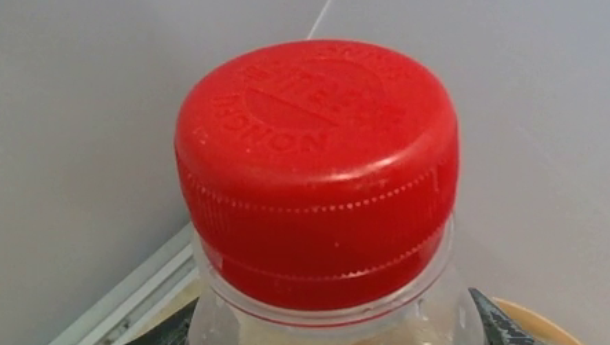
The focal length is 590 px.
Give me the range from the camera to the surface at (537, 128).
37.6 centimetres.
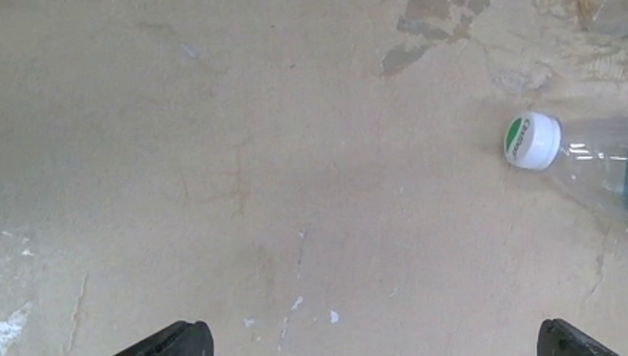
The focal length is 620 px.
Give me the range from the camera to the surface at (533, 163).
33.3 centimetres.
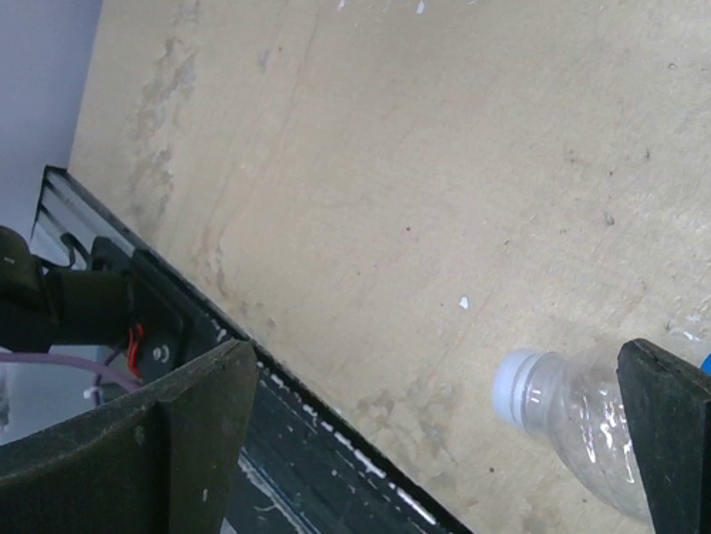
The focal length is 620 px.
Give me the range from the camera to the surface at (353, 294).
36.1 centimetres.
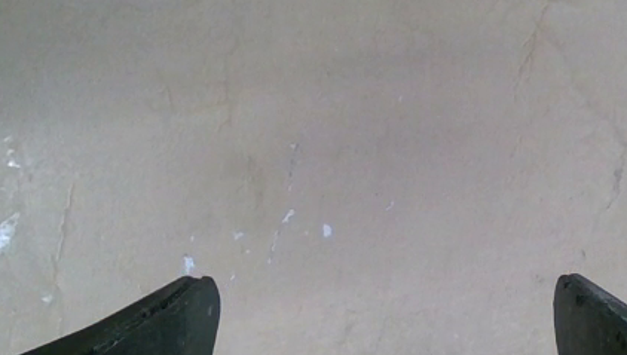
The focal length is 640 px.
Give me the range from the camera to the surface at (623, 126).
37.8 centimetres.
